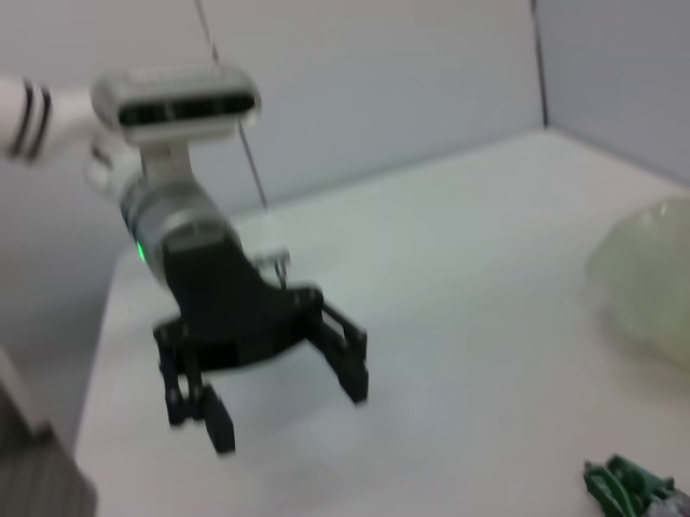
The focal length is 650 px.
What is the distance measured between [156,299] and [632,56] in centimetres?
56.3

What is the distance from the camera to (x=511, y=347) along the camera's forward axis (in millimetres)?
495

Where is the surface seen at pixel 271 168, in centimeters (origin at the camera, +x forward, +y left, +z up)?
(86.6, 10.8, 12.2)

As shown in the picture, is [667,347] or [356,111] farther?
[356,111]

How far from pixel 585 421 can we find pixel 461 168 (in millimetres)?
489

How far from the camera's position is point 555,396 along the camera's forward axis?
439 mm

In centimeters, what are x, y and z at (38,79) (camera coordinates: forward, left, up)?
(75.3, 35.9, 20.7)

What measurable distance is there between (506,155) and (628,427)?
51.1 cm

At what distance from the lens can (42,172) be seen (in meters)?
0.80

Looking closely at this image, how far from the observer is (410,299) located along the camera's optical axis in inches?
23.13

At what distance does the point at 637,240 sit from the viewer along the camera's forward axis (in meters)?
0.51

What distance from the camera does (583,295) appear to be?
0.54m

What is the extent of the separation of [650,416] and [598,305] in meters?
0.13

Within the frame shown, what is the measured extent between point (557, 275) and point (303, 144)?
0.41 metres

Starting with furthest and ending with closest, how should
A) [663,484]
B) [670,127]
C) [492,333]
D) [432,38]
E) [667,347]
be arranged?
[432,38] > [670,127] > [492,333] > [667,347] > [663,484]

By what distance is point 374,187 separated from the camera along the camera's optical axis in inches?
33.79

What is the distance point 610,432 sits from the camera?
15.82 inches

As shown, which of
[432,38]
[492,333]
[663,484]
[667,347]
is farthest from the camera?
[432,38]

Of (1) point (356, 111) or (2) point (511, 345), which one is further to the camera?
(1) point (356, 111)

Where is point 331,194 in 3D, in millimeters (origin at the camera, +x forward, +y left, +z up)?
(867, 28, 87)

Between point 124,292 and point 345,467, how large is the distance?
1.348ft

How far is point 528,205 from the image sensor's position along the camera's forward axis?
0.71 meters
